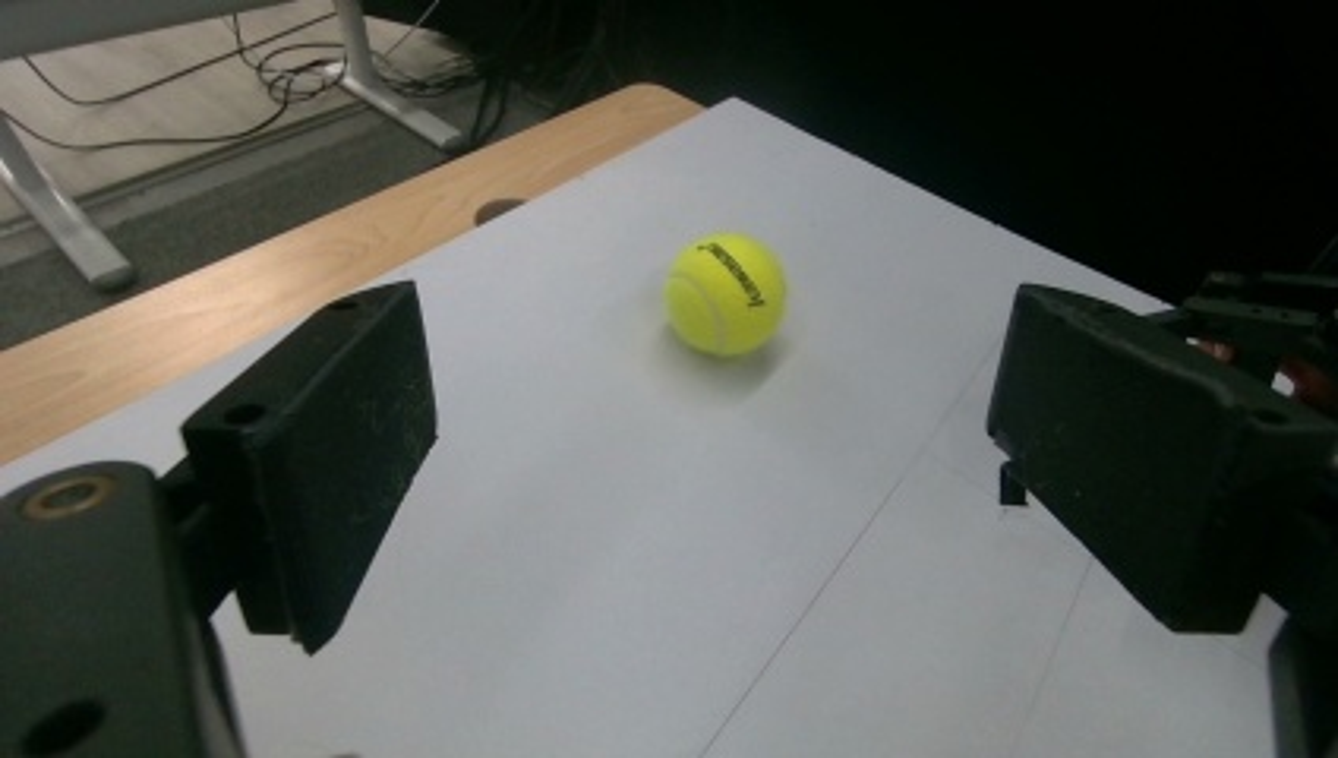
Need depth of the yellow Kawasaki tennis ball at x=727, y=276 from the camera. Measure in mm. 348
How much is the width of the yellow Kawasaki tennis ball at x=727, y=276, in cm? 6.3
